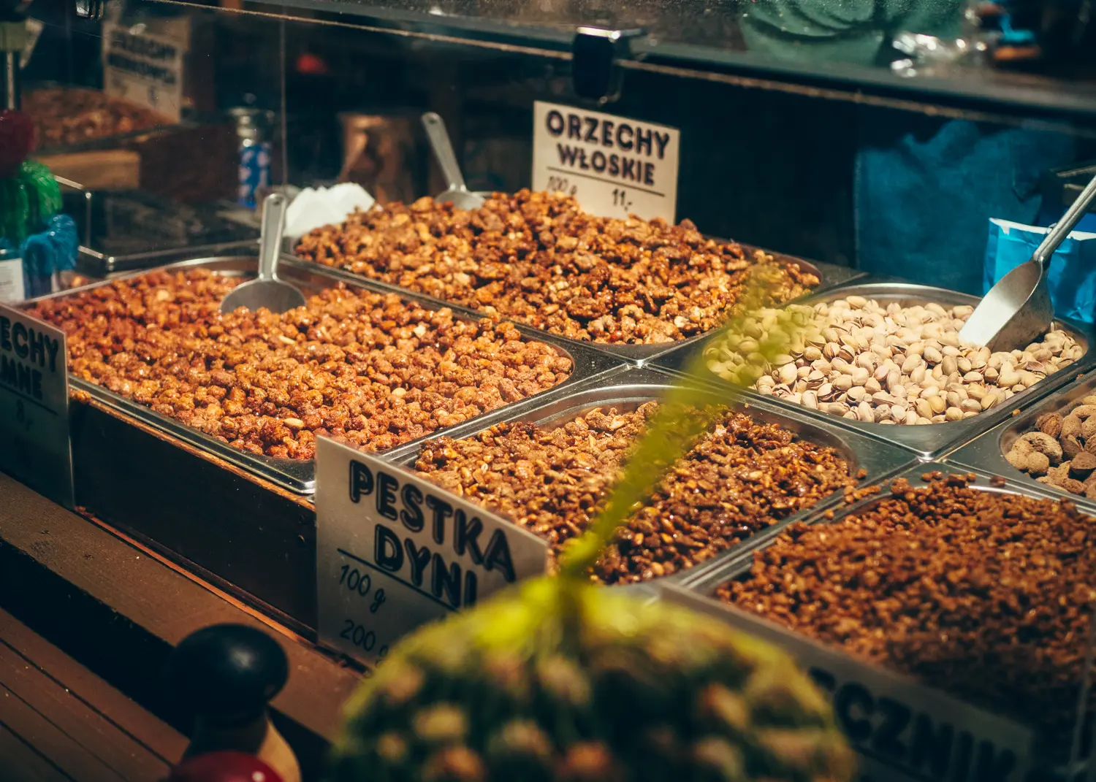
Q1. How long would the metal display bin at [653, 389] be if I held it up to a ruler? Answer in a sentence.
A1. It's about 39.6 cm long.

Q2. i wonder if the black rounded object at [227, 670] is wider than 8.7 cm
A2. no

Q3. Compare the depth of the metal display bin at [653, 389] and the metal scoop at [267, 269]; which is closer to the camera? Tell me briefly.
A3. Looks like the metal display bin.

